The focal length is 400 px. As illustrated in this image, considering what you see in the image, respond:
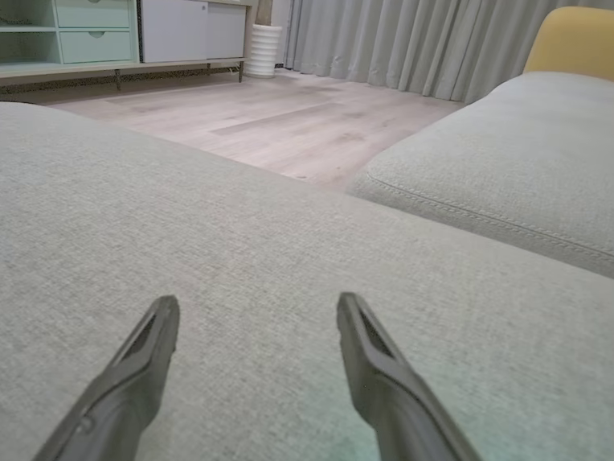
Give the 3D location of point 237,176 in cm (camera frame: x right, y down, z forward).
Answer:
(-4.9, -3.8, 28.2)

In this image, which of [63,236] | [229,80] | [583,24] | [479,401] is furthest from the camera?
[229,80]

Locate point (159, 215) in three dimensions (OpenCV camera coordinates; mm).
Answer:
(-76, -8, 200)

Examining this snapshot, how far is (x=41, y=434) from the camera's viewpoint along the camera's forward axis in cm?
8.7

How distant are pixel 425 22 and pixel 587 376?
11.817 feet

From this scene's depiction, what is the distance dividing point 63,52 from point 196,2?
35.07 inches

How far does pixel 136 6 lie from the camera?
6.676ft

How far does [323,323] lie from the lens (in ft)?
0.465

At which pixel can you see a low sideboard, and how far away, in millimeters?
[59,26], 1732 millimeters

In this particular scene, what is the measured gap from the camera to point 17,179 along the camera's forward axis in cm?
21.7

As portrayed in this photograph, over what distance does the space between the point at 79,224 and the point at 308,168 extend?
1341 millimetres

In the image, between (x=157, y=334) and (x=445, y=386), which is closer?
(x=157, y=334)

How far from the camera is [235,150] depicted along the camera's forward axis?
1580 mm

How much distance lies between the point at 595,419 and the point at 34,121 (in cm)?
43.4

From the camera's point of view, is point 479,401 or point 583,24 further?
point 583,24

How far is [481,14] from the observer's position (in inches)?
122.15

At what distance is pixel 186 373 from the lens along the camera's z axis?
0.111 metres

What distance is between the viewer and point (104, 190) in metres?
0.219
